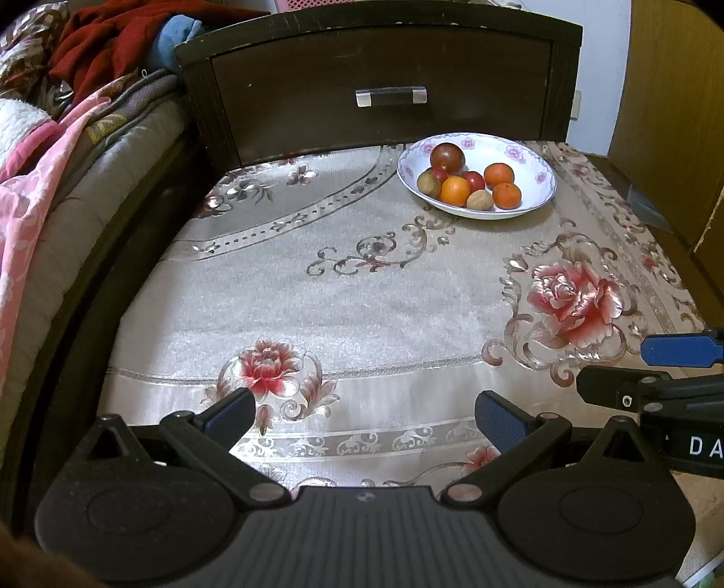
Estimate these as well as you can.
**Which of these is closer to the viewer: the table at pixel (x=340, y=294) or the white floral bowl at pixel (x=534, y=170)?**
the table

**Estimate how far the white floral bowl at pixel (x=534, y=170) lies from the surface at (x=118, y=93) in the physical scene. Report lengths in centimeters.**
around 54.0 cm

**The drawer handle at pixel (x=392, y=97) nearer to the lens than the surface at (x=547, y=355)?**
no

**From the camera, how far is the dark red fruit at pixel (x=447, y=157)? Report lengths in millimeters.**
around 345 mm

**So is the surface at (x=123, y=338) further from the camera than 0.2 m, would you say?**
yes

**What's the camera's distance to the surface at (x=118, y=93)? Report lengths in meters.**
around 0.277 m

